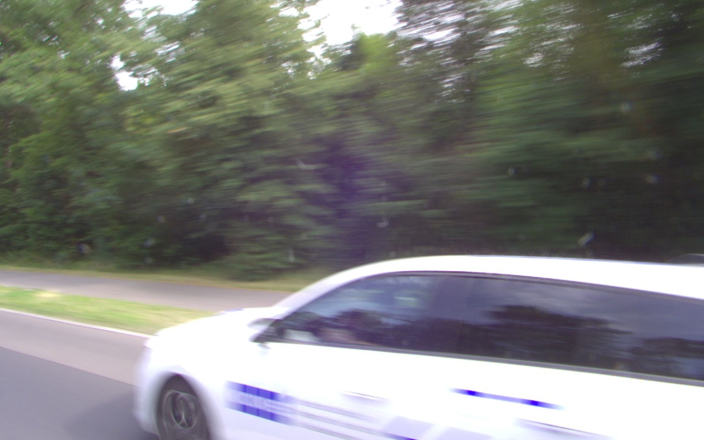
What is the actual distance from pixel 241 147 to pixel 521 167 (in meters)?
8.08

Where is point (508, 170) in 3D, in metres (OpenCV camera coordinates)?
(3.63, -1.10, 10.15)

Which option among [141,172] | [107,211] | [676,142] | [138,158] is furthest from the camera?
[141,172]

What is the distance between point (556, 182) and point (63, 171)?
2497 cm

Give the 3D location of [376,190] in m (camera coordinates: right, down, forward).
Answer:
(0.69, -0.82, 12.46)

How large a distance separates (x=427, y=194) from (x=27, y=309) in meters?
11.1

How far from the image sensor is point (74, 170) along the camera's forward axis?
21132 mm

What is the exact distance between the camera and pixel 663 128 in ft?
30.5

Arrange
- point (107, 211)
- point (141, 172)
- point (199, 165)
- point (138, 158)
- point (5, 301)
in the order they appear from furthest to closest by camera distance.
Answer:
point (141, 172)
point (107, 211)
point (138, 158)
point (199, 165)
point (5, 301)

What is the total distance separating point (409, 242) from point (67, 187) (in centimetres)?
2347

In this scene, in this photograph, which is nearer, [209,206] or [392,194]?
[392,194]

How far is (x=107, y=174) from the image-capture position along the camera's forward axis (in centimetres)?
2244

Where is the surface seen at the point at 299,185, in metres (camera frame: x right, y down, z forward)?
(-1.72, -1.10, 14.42)

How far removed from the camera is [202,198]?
1619cm

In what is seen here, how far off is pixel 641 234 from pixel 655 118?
605 cm

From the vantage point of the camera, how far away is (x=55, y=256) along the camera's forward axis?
2531 centimetres

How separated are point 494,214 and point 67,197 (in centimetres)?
2392

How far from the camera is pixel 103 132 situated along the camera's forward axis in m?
22.4

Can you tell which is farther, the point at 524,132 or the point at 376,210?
the point at 376,210

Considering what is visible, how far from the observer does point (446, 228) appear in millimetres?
13295

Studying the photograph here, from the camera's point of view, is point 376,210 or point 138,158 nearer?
point 376,210

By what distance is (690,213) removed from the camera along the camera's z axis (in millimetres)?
14801

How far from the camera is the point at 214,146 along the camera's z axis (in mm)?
16038
